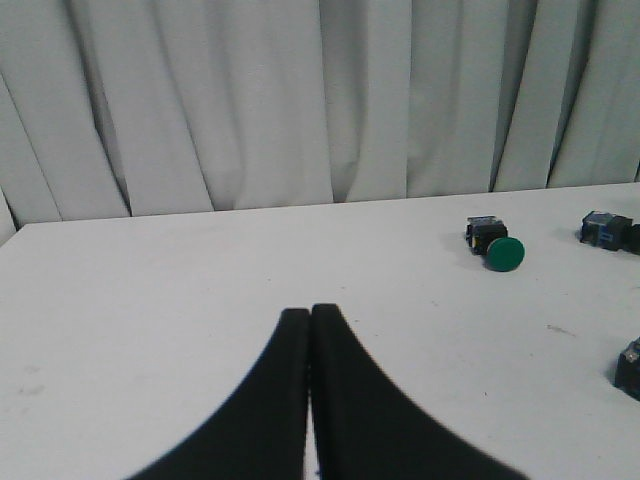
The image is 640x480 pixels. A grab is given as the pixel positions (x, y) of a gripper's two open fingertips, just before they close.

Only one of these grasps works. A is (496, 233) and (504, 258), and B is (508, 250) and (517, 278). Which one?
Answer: B

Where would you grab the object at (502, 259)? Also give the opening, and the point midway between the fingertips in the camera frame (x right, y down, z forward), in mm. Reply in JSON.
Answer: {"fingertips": [[468, 263], [537, 260]], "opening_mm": 72, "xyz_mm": [192, 47, 519]}

